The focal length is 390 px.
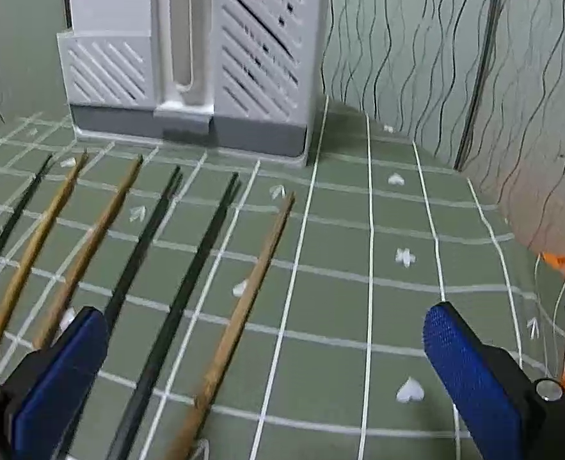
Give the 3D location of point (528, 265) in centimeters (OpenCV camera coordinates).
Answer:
(18.1, 2.9, 24.8)

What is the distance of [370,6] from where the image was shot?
0.524m

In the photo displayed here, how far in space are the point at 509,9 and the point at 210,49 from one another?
1.452 feet

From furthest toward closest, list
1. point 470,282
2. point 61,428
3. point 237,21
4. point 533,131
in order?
point 533,131 > point 237,21 > point 470,282 > point 61,428

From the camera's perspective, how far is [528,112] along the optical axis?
0.500 meters

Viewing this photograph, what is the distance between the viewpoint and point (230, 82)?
295mm

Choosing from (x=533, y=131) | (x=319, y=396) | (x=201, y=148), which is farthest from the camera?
(x=533, y=131)

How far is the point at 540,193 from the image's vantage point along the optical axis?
56.3cm

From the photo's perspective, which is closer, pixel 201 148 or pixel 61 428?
pixel 61 428

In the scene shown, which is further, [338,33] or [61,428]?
[338,33]

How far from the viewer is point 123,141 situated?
350 millimetres

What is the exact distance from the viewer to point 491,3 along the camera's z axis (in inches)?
17.24

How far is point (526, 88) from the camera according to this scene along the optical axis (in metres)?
0.481

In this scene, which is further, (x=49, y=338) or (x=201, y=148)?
(x=201, y=148)

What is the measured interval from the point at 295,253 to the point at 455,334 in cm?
16.3

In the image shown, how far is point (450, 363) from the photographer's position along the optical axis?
0.098 metres

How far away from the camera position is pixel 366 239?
27.0 centimetres

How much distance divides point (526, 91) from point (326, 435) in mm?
558

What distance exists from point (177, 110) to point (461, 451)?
1.053 feet

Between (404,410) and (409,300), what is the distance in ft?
0.243

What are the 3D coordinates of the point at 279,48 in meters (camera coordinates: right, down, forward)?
(-0.001, -0.134, 0.270)

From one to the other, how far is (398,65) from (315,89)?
13.41 inches

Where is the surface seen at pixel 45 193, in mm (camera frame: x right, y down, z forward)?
(-197, -28, 285)
